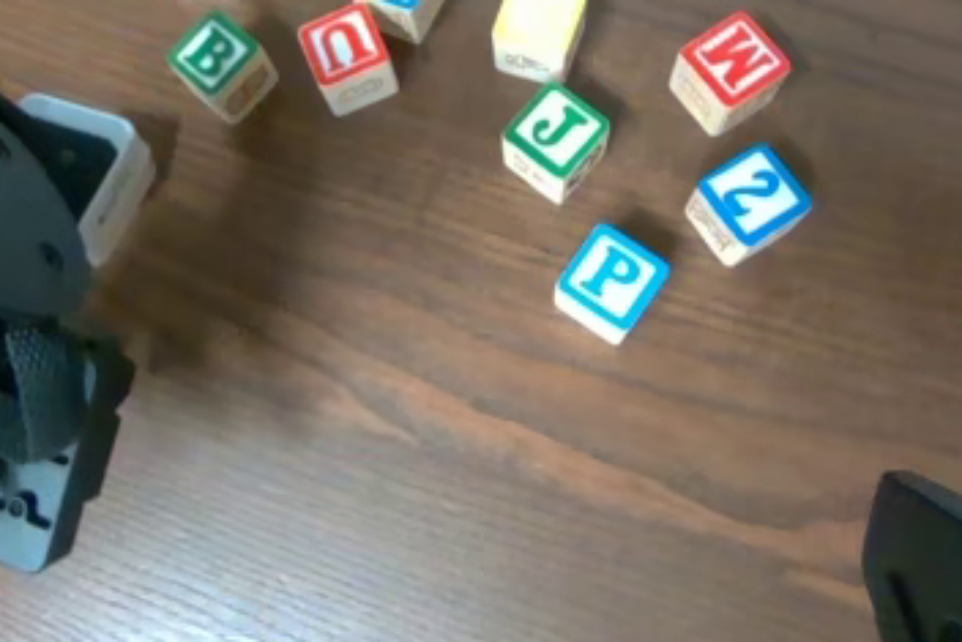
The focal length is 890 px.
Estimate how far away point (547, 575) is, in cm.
32.3
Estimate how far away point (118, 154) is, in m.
0.270
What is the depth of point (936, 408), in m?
0.316
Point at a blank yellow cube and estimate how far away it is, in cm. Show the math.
Location: (539, 25)
Endpoints: (498, 14), (579, 41)
Size in the image = √((579 - 498)² + (41 - 14)²) = 85 px
True size ≈ 3.3 cm
Distance from the camera = focal length × true size / size in the image = 890 × 3.3 / 85 = 34.6 cm
